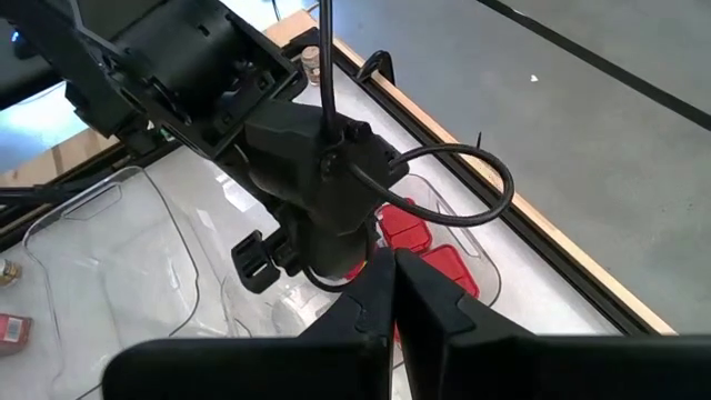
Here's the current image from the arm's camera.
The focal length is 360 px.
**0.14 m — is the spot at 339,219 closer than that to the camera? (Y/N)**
N

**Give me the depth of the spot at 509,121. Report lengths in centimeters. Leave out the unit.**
160.3

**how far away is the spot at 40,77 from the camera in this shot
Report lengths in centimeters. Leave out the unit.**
74.4

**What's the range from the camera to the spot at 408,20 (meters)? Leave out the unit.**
2.074

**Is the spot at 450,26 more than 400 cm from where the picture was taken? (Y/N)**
N

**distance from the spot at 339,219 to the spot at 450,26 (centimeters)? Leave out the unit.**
209.5

